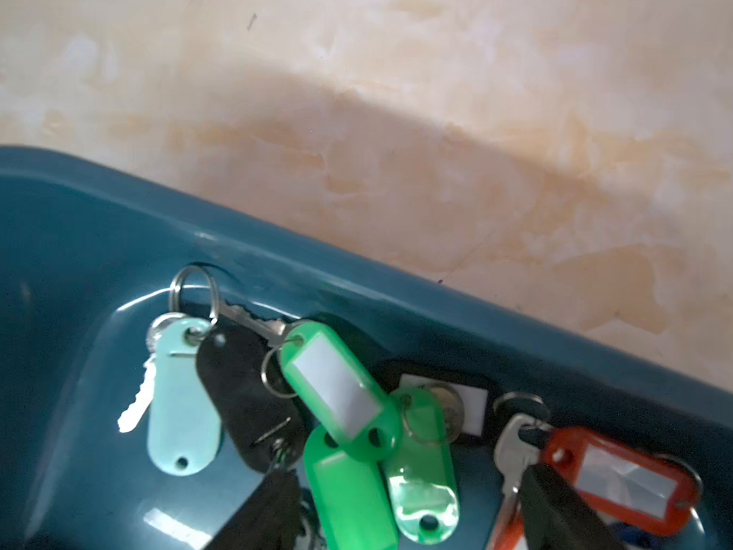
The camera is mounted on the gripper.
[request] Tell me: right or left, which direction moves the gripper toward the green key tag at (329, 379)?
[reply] left
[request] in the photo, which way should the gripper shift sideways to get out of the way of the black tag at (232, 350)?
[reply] right
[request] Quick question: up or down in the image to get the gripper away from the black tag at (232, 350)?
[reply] down
